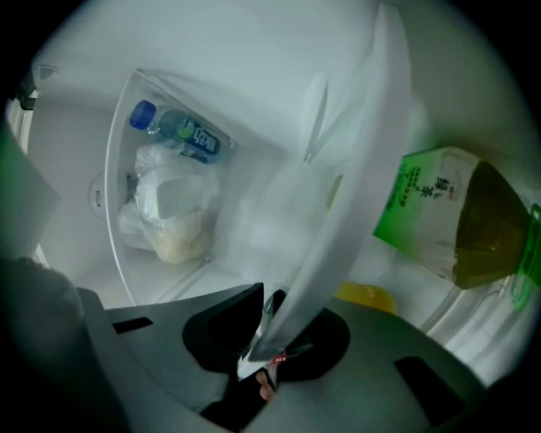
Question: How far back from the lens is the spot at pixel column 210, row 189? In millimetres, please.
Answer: 329 mm.

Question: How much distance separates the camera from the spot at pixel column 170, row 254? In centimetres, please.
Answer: 23.5 cm or so.

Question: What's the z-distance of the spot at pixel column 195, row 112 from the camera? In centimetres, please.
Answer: Its depth is about 15.7 cm.

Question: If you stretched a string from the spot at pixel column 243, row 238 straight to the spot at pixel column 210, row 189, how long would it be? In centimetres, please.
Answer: roughly 16.7 cm

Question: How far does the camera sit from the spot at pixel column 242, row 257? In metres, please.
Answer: It's roughly 0.389 m from the lens.

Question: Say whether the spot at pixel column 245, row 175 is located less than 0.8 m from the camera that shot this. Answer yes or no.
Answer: Yes.

